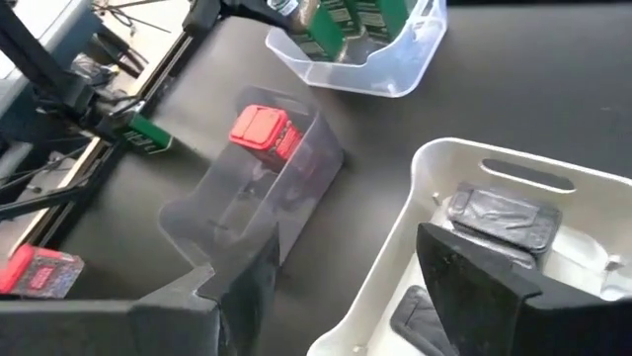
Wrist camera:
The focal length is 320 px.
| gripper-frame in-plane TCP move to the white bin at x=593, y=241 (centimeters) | 19 right, 7 down |
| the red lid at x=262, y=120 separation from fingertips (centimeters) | 26 |
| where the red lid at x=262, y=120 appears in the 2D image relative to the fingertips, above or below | above |
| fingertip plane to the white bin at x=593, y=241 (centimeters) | 11 |
